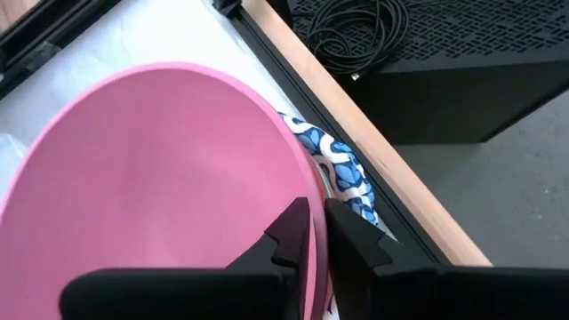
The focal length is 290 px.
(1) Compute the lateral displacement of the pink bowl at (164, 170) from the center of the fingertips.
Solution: left 7.5 cm
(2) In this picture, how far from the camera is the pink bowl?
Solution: 15.5 cm
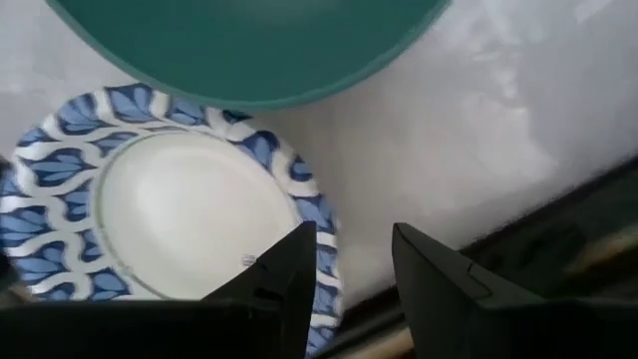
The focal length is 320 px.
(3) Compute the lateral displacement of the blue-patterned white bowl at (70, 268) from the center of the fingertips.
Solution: left 16.0 cm
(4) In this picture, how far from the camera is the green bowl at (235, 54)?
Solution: 13.4 cm
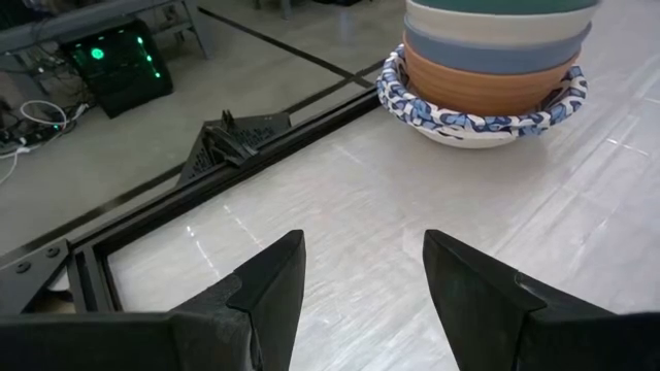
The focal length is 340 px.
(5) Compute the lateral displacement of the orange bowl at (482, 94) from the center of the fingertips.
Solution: right 10.7 cm
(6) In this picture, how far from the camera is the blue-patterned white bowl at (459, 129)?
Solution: 26.8 cm
